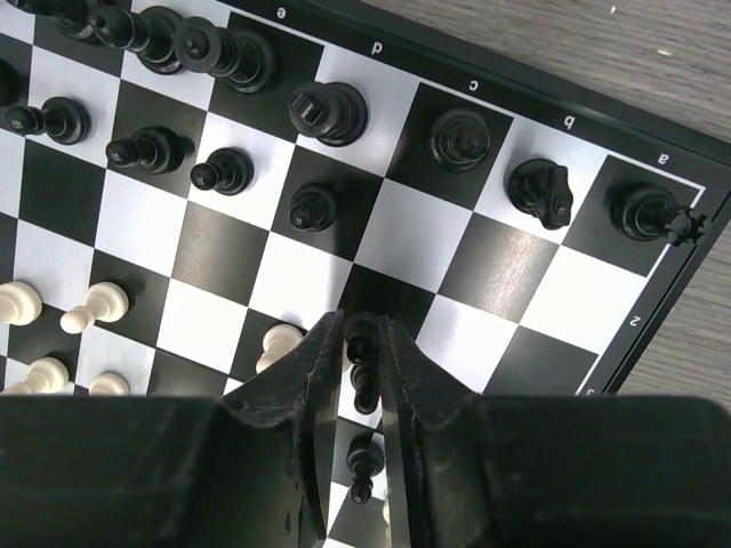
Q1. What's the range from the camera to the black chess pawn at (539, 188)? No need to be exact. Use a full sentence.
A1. The z-distance from the camera to the black chess pawn at (539, 188) is 13 centimeters.

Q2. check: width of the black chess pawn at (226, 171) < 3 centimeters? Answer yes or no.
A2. yes

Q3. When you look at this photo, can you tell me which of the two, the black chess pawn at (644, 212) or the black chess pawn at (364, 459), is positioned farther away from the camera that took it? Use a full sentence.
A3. Of the black chess pawn at (644, 212) and the black chess pawn at (364, 459), the one with the larger depth is the black chess pawn at (364, 459).

